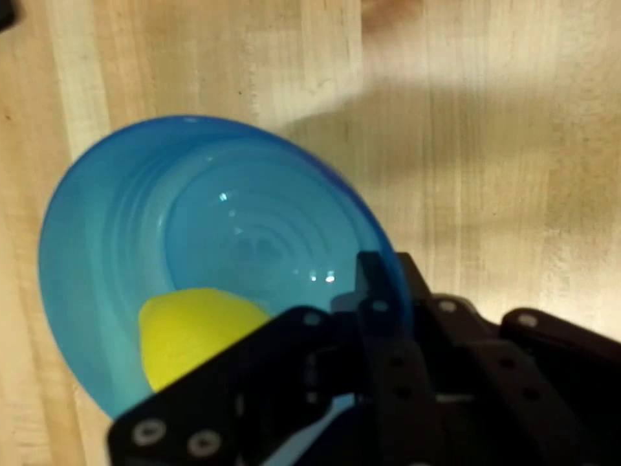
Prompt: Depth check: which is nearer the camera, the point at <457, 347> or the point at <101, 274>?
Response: The point at <457, 347>

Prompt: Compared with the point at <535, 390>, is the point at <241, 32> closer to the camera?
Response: No

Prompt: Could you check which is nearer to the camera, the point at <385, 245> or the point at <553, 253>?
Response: The point at <385, 245>

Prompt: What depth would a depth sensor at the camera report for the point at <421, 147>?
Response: 8.6 inches

